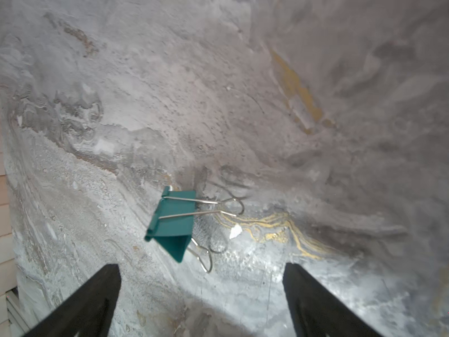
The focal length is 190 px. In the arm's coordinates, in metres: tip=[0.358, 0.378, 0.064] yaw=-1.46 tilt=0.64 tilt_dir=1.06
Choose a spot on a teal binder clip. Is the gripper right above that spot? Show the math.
Teal binder clip: at (169, 229)
Where the gripper would land: (238, 235)
Gap right in the image ≈ -0.022 m
Gap up in the image ≈ 0.016 m
Image right, in the arm's axes = (cos(yaw), sin(yaw)) = (cos(-1.46), sin(-1.46)) = (0.111, -0.994)
Image up, in the arm's axes = (-sin(yaw), cos(yaw)) = (0.994, 0.111)
Move = gap right × image right + gap up × image up = -0.022 × (0.111, -0.994) + 0.016 × (0.994, 0.111) = (0.013, 0.024) m
New position = tip + move = (0.358, 0.378) + (0.013, 0.024) = (0.371, 0.402) m
Length of the move = √(0.013² + 0.024²) = 0.027 m
Lined up (within 0.02 m)? 0.027 ≥ 0.02, so no
